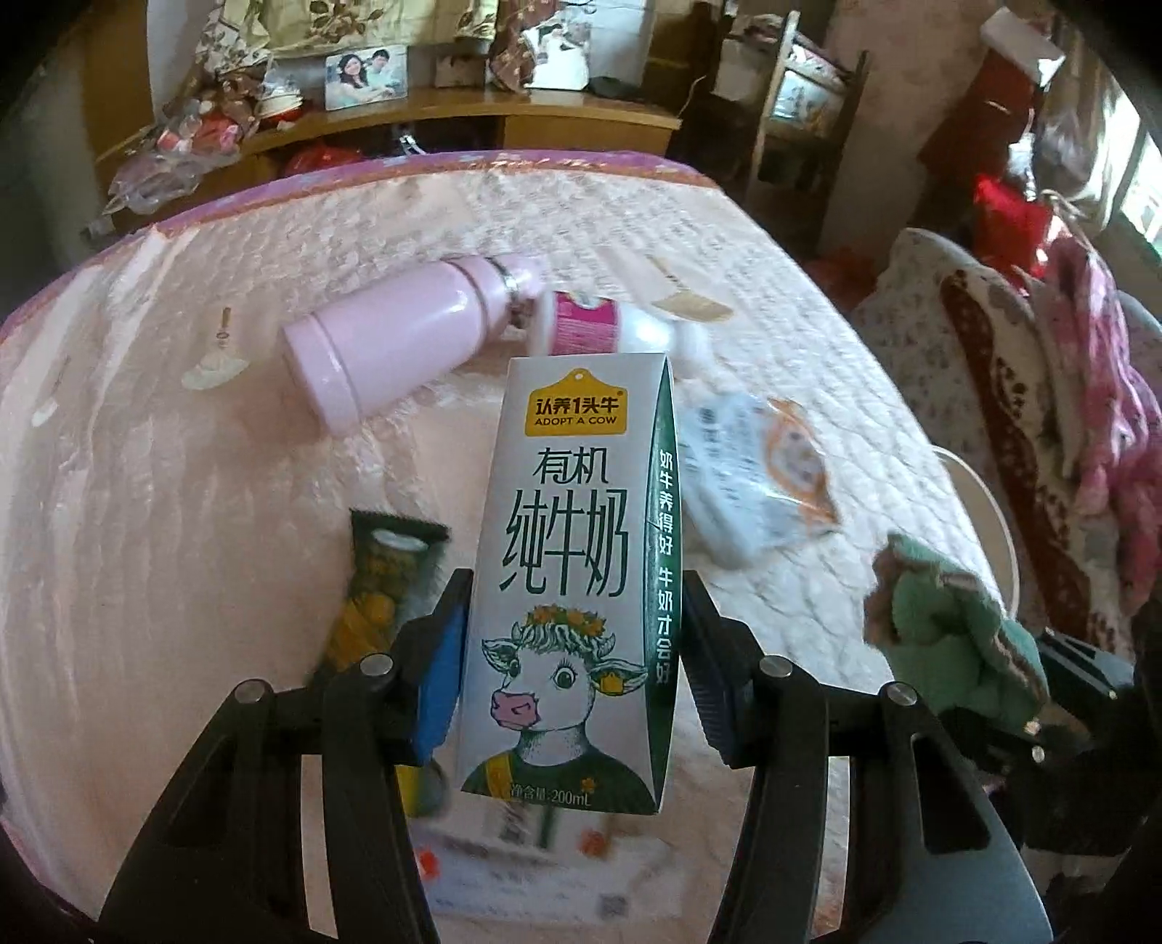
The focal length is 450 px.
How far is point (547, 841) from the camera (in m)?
0.142
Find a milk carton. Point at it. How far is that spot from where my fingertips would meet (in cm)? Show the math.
Where the fingertips would meet: at (574, 591), depth: about 13.1 cm
Milk carton: at (574, 617), depth: about 9.1 cm
Forward = object depth - fingertip depth = 9.1 - 13.1 = -4.0 cm
Right of the fingertips: about 0.0 cm
Down from the fingertips: about -0.5 cm
Distance = sqrt(forward^2 + right^2 + down^2) = sqrt((-4.0)^2 + 0.0^2 + (-0.5)^2) = 4.0 cm
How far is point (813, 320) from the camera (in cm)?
37.5
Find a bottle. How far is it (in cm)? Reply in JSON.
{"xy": [356, 355], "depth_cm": 19.7}
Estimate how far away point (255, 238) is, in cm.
34.9
